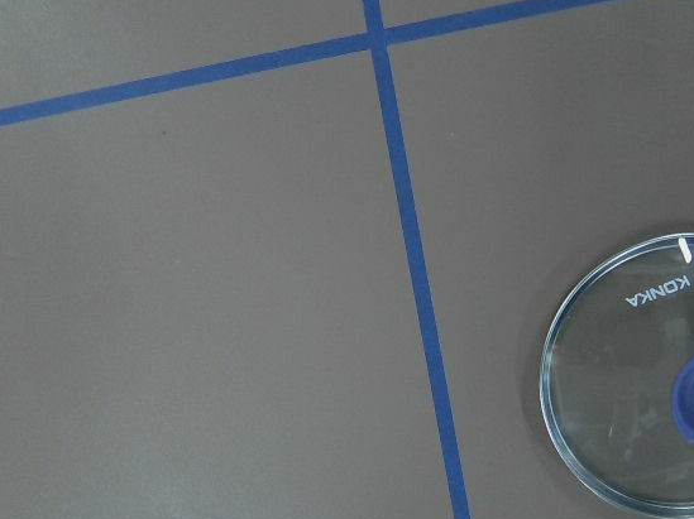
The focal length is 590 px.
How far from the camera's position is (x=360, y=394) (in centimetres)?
36.7

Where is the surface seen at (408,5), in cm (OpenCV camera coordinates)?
(3.7, -15.1, 35.3)

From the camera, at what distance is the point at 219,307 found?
370 mm

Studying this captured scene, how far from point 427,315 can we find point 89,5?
28.2cm

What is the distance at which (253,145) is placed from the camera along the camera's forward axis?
36.3 cm

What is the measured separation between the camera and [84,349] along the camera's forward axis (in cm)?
37.8

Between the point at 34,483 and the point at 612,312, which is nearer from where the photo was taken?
the point at 612,312

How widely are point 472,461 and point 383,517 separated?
67mm

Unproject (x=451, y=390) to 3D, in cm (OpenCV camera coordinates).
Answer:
(6.5, 8.2, 36.3)

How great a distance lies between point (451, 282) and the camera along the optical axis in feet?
1.181

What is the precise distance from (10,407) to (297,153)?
25.1 centimetres

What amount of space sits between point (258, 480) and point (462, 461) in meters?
0.131

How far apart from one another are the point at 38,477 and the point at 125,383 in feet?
0.293

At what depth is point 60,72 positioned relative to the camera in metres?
0.369

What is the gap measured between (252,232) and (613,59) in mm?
239

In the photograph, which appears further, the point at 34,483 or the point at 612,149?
the point at 34,483

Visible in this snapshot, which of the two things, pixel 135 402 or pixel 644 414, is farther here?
pixel 135 402

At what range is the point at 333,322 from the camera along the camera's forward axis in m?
0.366

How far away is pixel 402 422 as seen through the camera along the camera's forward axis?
36.6 centimetres

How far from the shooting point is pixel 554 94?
13.77 inches

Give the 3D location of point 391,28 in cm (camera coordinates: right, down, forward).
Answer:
(2.6, -13.8, 35.4)
